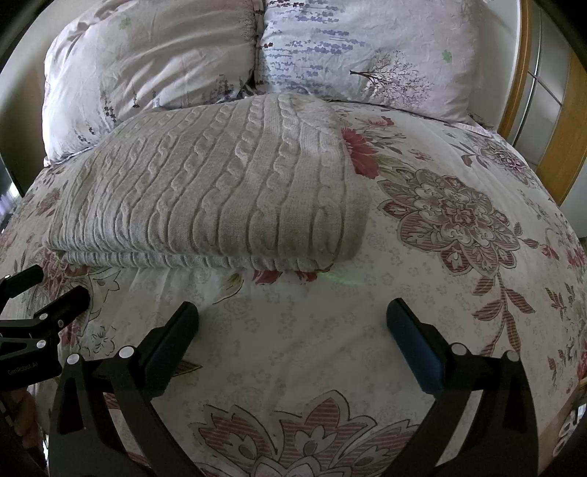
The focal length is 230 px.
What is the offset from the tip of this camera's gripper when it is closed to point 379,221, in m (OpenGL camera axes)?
(0.060, 0.049, -0.024)

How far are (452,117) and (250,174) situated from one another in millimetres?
421

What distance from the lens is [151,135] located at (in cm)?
14.6

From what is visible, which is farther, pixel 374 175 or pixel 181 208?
pixel 374 175

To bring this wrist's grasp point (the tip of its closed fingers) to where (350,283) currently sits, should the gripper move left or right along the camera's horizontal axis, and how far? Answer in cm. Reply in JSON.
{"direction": "right", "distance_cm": 3.1}

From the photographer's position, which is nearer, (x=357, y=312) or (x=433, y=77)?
(x=357, y=312)

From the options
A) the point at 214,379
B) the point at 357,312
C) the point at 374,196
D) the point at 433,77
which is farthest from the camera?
the point at 433,77

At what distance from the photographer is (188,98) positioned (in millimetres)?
268

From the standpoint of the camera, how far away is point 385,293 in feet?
0.39

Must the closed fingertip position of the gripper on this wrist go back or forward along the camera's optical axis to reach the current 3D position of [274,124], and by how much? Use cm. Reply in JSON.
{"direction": "forward", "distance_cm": 3.0}

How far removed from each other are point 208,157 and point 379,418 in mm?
174

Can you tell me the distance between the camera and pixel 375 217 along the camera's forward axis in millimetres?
156

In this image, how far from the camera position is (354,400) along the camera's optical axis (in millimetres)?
83

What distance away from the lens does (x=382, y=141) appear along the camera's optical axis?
23.7 cm

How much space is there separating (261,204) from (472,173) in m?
0.27

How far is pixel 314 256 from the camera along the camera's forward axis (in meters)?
0.10

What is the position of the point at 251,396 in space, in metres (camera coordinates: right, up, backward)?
(-0.019, -0.073, -0.086)

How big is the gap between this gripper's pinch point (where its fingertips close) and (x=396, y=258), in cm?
6.9

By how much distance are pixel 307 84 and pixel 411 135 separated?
17.3 centimetres

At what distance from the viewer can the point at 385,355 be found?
97mm

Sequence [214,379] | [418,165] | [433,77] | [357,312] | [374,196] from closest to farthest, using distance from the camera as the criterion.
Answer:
[214,379]
[357,312]
[374,196]
[418,165]
[433,77]

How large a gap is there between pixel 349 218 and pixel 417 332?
0.182 ft

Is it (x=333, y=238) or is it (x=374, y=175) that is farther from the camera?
(x=374, y=175)

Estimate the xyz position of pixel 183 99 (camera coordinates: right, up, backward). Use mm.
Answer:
(-165, 211, -265)

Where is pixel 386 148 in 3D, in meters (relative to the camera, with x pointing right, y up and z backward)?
(0.105, 0.102, -0.226)

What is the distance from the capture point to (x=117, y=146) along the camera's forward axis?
0.14 metres

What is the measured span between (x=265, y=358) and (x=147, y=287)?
86 millimetres
